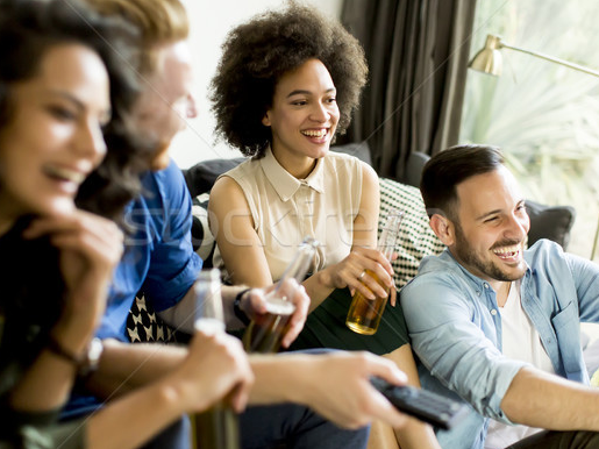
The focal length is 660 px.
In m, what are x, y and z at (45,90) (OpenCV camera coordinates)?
(-0.28, -0.15, 0.72)

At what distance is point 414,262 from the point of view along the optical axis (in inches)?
76.3

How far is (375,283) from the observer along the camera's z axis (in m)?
1.34

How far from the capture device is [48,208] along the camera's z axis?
0.73 metres

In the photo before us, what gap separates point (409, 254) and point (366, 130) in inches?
48.7

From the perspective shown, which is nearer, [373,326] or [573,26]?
[373,326]

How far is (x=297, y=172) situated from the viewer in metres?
1.84

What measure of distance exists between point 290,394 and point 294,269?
0.22 metres

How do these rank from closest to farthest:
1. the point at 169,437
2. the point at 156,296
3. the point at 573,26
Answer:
the point at 169,437, the point at 156,296, the point at 573,26

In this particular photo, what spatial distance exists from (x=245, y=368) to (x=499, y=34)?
2.57m

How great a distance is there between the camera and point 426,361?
1.41 m

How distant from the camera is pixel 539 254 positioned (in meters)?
1.64

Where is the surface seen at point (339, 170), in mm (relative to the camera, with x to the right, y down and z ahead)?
(115, -157, 1914)

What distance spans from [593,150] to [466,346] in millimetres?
1868

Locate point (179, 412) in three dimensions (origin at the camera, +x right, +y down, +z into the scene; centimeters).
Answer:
(-14, 21, 75)

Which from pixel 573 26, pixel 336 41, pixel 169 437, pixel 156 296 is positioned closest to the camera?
pixel 169 437

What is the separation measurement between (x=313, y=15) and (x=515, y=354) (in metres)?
1.06

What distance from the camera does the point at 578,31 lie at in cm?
278

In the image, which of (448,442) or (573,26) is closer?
(448,442)

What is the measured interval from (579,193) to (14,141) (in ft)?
8.80

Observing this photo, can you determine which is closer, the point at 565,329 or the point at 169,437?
the point at 169,437

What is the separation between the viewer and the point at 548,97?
2.88 meters

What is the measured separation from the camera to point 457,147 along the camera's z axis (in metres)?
1.64
